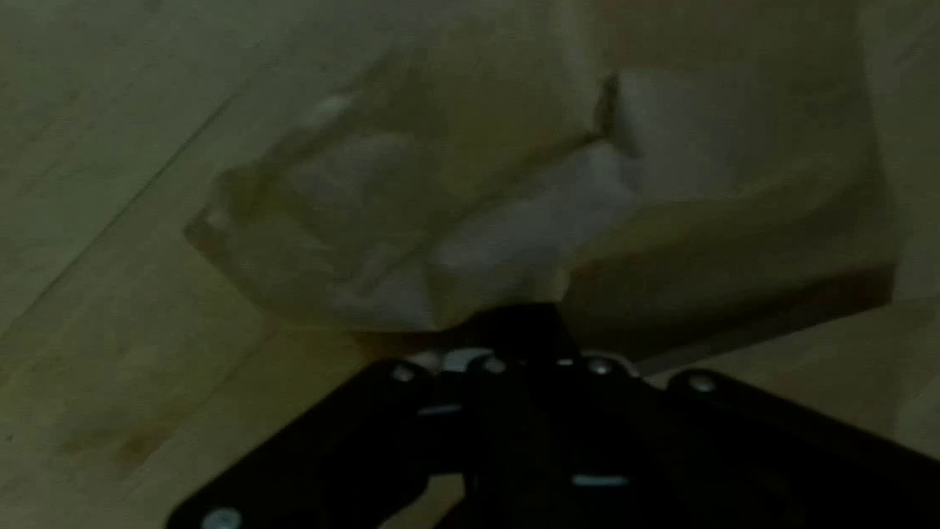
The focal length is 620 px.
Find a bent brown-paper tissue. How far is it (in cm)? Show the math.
Location: (608, 145)
Edges: (257, 159), (877, 159)
Size in pixels = 877 − 257 = 620 px
Actual size ≈ 16.3 cm
Distance from the camera = focal length × actual size / size in pixels = 620 × 16.3 / 620 = 16.3 cm
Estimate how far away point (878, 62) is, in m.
0.161
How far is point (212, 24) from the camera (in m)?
0.137
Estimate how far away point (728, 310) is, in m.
0.173
